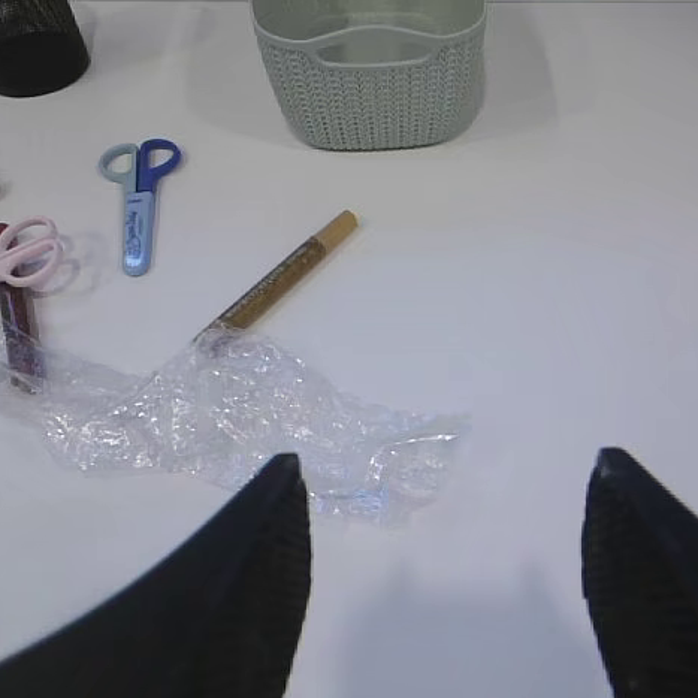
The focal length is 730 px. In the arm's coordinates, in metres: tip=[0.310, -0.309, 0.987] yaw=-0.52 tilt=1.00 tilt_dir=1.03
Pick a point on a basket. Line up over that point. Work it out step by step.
Basket: at (371, 65)
Spot straight below the gripper: (426, 674)
Gap right in the image ≈ -0.033 m
Gap up in the image ≈ 0.339 m
Image right, in the arm's axes = (cos(yaw), sin(yaw)) = (cos(-0.52), sin(-0.52)) = (0.868, -0.497)
Image up, in the arm's axes = (-sin(yaw), cos(yaw)) = (0.497, 0.868)
Move = gap right × image right + gap up × image up = -0.033 × (0.868, -0.497) + 0.339 × (0.497, 0.868) = (0.140, 0.311) m
Goal = tip + move = (0.310, -0.309) + (0.140, 0.311) = (0.450, 0.002) m
Distance to move = √(0.140² + 0.311²) = 0.341 m
Lined up already (within 0.02 m)? 0.341 ≥ 0.02, so no
